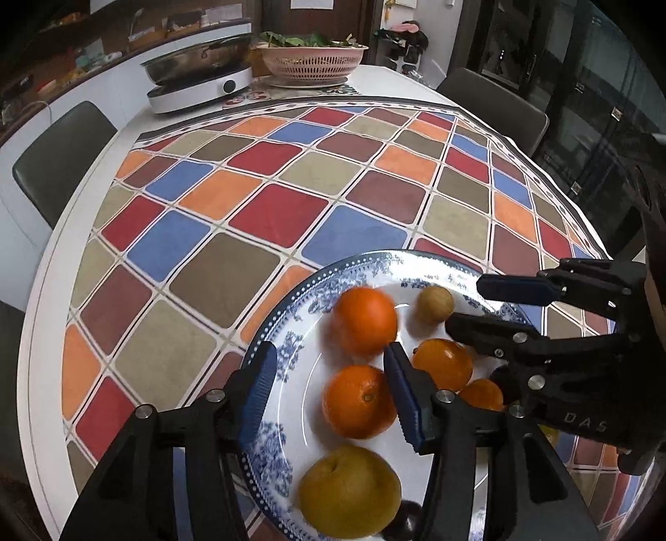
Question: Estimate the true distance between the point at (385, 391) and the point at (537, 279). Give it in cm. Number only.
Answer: 11

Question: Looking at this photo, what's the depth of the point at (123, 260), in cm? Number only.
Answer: 18

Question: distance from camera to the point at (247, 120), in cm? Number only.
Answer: 33

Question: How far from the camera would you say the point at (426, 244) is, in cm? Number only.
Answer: 21

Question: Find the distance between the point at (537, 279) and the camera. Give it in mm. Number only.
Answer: 115

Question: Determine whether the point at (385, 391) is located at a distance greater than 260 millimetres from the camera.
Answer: Nope

